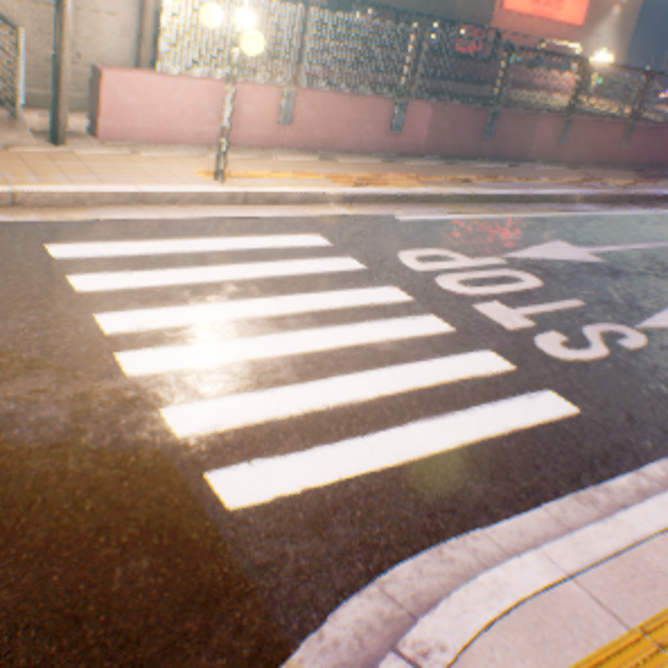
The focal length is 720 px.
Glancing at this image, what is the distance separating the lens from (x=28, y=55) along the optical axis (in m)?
10.3

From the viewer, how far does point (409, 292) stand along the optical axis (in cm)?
765

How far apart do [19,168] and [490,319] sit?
5660mm

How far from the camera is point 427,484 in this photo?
15.5 feet

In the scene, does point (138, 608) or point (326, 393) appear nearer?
point (138, 608)

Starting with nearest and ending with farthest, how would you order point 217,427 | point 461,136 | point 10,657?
point 10,657 → point 217,427 → point 461,136

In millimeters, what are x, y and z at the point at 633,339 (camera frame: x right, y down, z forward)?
(3168, 35, 7572)

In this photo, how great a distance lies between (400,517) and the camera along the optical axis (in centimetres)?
438

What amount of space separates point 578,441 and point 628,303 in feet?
12.1

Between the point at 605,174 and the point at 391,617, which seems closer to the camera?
the point at 391,617

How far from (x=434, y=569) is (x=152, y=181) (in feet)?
21.0

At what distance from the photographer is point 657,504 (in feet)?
15.1

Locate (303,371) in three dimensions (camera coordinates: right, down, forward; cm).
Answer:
(-23, 27, 573)

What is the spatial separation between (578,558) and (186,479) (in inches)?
88.4

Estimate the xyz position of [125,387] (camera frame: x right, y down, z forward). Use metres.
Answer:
(-1.44, 0.35, 5.10)

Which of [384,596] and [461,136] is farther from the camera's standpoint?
[461,136]

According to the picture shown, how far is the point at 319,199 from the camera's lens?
9.87 metres

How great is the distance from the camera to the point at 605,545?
4147 mm

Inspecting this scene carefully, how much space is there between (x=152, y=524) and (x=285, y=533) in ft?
2.34

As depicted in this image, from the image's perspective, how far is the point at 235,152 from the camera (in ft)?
35.8

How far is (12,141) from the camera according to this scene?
9169 millimetres

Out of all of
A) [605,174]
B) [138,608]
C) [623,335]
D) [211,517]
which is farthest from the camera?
[605,174]

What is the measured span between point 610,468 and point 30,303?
4.67m
